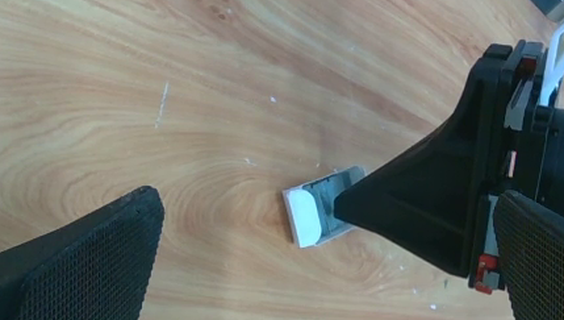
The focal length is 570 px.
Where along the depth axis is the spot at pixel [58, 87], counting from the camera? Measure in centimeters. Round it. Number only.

22

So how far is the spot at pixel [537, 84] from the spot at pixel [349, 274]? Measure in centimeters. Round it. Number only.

16

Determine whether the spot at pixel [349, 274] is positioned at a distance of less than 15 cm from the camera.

no

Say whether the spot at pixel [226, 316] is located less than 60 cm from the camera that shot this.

yes

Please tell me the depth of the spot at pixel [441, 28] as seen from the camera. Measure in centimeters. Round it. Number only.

47

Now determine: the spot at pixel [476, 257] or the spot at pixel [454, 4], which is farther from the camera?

spot at pixel [454, 4]

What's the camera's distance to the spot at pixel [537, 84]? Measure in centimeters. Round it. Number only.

22

